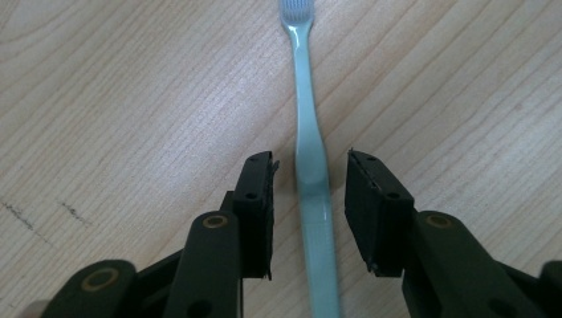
depth of the surface at 157,36 relative to the surface at 422,236, how much more
In cm, please.
4.7
At what distance from the camera does the pale green toothbrush located at 312,164 appear? In cm, please.
11.3
How far does the camera sit from the surface at 109,93? In cm, please.
11.6
how far the surface at 422,236 from the pale green toothbrush located at 312,164
In cm, please.
5.5
Tell me the distance from the viewpoint to the surface at 448,117. In cm, please.
10.9
